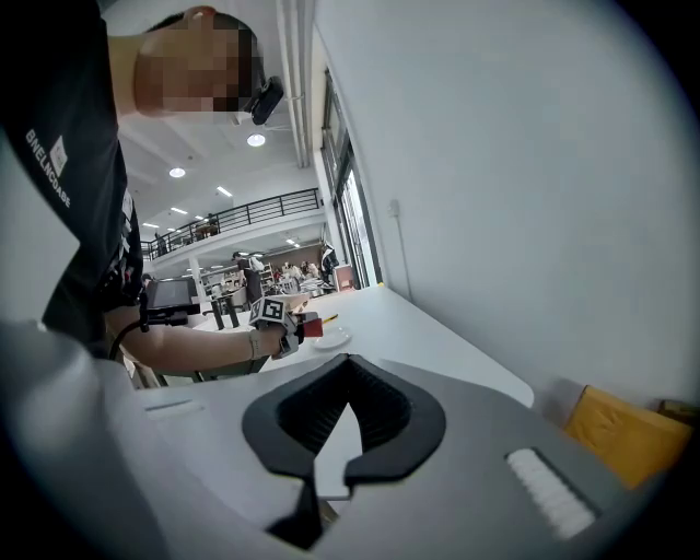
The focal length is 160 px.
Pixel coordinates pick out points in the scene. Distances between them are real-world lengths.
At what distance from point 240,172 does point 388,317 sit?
707.8 centimetres

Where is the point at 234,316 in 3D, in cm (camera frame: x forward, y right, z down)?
(81.4, -64.9, 25.2)

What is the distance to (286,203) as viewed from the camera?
5.57 metres

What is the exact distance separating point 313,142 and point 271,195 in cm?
244.7

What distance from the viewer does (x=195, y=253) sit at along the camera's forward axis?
4.90m

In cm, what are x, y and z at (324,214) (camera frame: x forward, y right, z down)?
(568.3, -88.5, -204.4)

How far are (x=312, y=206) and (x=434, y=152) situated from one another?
5.81 metres

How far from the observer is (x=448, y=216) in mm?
535

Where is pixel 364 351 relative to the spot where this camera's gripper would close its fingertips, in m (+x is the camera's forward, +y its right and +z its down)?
(0.347, 0.052, 0.179)

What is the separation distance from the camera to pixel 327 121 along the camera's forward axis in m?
3.37

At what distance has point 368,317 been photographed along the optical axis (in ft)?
2.32

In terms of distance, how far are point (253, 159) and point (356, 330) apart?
22.869ft

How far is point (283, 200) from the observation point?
5537 millimetres

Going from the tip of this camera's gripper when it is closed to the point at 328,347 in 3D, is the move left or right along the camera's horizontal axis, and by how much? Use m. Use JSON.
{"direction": "left", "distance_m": 0.060}

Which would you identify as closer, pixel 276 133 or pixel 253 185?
pixel 276 133

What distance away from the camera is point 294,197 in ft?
18.25

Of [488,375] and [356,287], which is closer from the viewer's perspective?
[488,375]

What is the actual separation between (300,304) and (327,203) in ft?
14.29

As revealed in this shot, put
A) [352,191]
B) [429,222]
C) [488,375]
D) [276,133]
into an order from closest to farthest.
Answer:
[488,375]
[429,222]
[352,191]
[276,133]

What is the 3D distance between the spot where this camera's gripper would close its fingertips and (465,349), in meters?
0.41

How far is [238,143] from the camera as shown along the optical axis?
13.231 feet

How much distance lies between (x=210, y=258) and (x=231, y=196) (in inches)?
101.45

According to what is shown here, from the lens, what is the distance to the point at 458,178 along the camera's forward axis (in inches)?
17.29

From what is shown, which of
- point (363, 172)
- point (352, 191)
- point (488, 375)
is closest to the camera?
point (488, 375)

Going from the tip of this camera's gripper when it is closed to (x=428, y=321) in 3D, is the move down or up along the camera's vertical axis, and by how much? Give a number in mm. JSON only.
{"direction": "down", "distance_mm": 120}

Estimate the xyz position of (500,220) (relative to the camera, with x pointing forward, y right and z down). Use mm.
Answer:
(347, 411, -141)

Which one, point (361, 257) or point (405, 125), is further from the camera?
point (361, 257)
